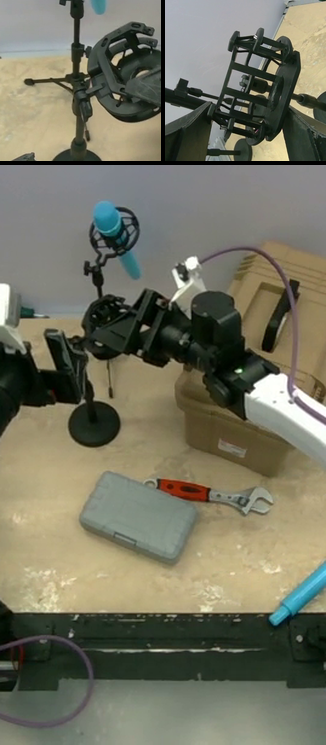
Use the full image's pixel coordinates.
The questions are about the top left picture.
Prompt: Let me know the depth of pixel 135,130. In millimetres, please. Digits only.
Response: 605

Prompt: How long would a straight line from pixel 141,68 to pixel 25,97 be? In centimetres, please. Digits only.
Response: 38.7

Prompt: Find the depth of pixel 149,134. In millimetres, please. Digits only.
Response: 599

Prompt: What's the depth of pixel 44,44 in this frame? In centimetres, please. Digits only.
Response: 74.0

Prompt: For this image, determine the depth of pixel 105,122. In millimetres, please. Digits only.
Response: 616

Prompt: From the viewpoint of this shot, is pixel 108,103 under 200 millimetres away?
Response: no

